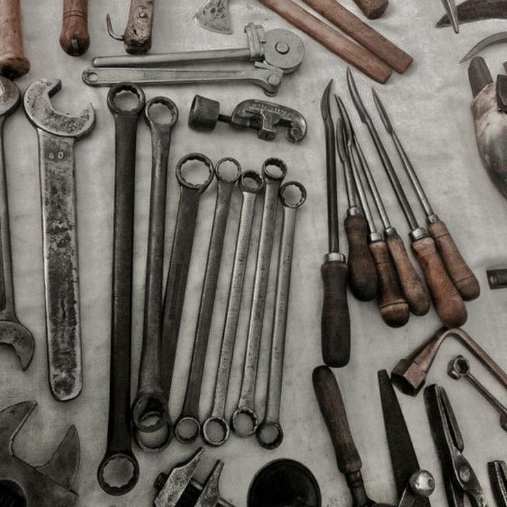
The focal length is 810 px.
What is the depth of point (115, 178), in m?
0.871
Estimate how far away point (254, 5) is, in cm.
104.1
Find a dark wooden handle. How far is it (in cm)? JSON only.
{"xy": [335, 420], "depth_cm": 83.7}
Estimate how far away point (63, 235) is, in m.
0.837
